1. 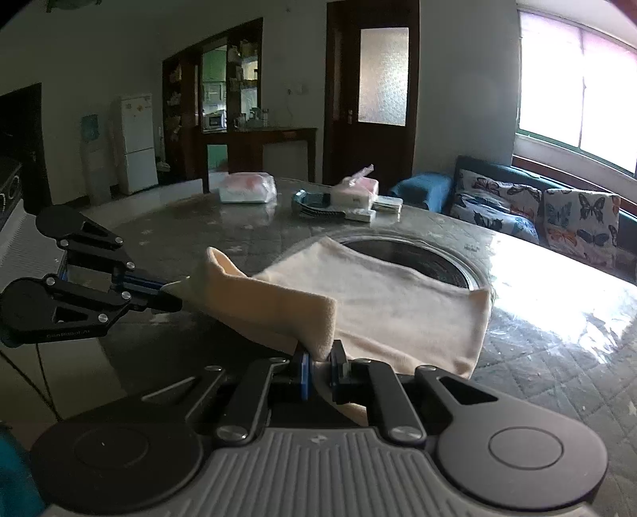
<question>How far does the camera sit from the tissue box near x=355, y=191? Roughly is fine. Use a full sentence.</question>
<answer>In this image, the depth of the tissue box near x=355, y=191 is roughly 61 cm.</answer>
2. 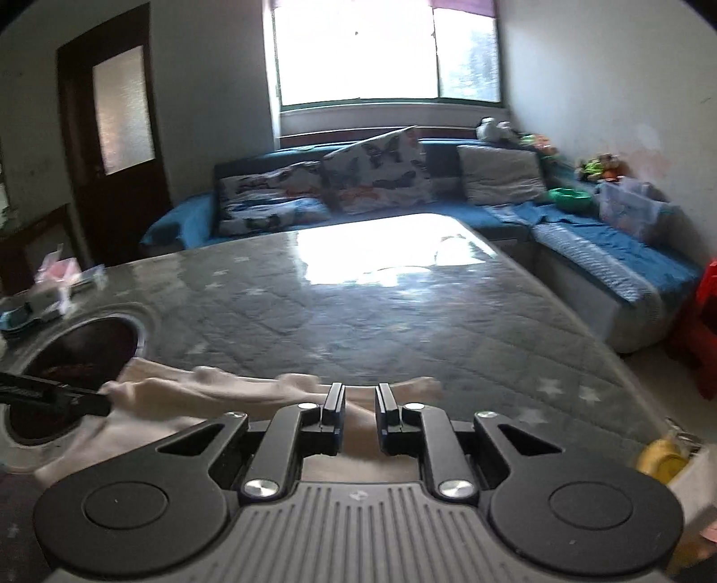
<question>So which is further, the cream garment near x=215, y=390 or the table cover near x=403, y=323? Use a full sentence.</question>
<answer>Of the cream garment near x=215, y=390 and the table cover near x=403, y=323, the camera is farther from the table cover.</answer>
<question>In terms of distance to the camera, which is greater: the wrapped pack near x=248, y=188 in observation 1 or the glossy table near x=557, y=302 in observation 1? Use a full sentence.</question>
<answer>Checking the wrapped pack near x=248, y=188 in observation 1 against the glossy table near x=557, y=302 in observation 1, the farther from the camera turns out to be the wrapped pack.</answer>
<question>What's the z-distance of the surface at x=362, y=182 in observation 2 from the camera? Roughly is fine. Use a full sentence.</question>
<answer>The range from the camera to the surface at x=362, y=182 in observation 2 is 183 cm.</answer>
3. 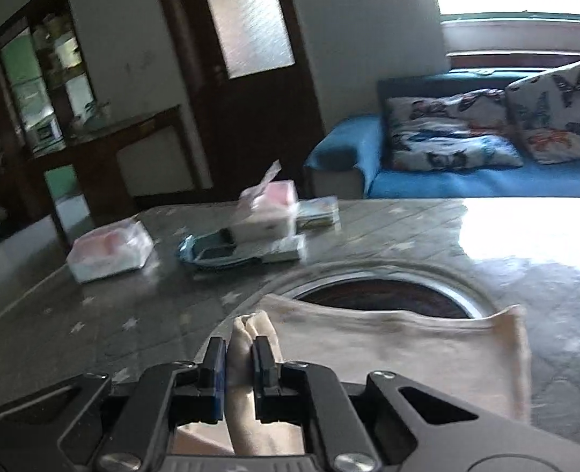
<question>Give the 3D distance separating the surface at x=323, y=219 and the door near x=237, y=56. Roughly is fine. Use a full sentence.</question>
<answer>A straight line from the surface at x=323, y=219 to the door near x=237, y=56 would be 232 cm long.</answer>
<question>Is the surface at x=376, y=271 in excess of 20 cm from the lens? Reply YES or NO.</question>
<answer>YES.</answer>
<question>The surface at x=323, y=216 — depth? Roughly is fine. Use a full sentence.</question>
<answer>Looking through the camera, the surface at x=323, y=216 is about 60 cm away.</answer>
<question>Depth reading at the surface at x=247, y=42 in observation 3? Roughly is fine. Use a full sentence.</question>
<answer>Along the camera's viewing axis, the surface at x=247, y=42 in observation 3 is 247 cm out.</answer>
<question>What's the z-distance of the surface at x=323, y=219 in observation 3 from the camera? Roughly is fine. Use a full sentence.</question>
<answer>The range from the camera to the surface at x=323, y=219 in observation 3 is 60 cm.</answer>
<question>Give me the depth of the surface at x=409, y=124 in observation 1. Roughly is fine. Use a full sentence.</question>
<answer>The surface at x=409, y=124 in observation 1 appears at a camera distance of 214 cm.</answer>
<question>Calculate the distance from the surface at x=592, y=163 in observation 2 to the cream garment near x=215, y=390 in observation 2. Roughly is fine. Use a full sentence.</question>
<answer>The vector from the surface at x=592, y=163 in observation 2 to the cream garment near x=215, y=390 in observation 2 has a length of 238 cm.</answer>
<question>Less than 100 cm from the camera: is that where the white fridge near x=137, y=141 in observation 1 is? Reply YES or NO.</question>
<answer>NO.</answer>
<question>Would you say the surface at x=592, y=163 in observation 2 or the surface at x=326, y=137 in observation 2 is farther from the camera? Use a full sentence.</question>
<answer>Of the surface at x=592, y=163 in observation 2 and the surface at x=326, y=137 in observation 2, the camera is farther from the surface at x=326, y=137 in observation 2.</answer>
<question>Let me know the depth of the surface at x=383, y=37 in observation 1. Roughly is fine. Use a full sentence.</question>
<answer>Measured from the camera, the surface at x=383, y=37 in observation 1 is 198 cm away.</answer>
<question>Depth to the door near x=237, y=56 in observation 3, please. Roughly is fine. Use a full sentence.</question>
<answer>The door near x=237, y=56 in observation 3 appears at a camera distance of 254 cm.</answer>
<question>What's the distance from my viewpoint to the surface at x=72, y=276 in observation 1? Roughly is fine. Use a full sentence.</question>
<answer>Measured from the camera, the surface at x=72, y=276 in observation 1 is 37 cm away.</answer>
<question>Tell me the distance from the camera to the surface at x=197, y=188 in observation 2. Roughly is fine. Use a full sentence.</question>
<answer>Relative to the camera, the surface at x=197, y=188 in observation 2 sits at a depth of 190 cm.</answer>
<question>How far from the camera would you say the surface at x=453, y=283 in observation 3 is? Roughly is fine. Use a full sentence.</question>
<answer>The image puts the surface at x=453, y=283 in observation 3 at a depth of 42 cm.</answer>
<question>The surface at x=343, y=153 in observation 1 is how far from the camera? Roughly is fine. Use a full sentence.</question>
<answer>As far as I can tell, the surface at x=343, y=153 in observation 1 is 267 cm from the camera.</answer>
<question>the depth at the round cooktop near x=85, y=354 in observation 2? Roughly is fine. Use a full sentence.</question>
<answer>The round cooktop near x=85, y=354 in observation 2 is at a depth of 32 cm.</answer>
